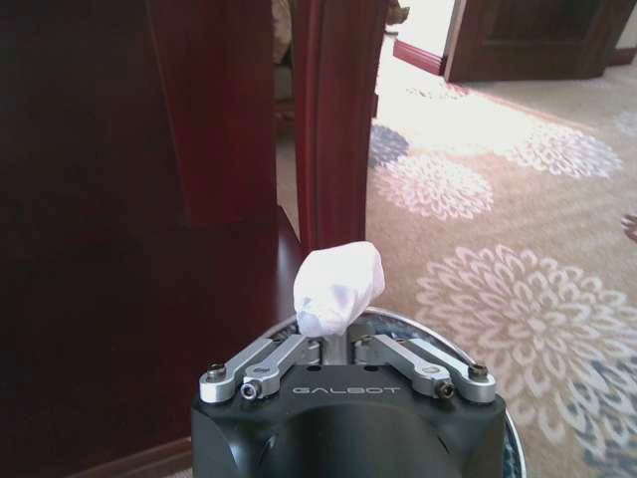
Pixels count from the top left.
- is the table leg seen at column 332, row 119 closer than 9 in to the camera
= No.
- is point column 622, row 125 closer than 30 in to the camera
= No.
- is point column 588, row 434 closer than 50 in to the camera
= Yes.
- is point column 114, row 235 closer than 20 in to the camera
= No.
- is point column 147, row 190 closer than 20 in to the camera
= No.
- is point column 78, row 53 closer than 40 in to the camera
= Yes.
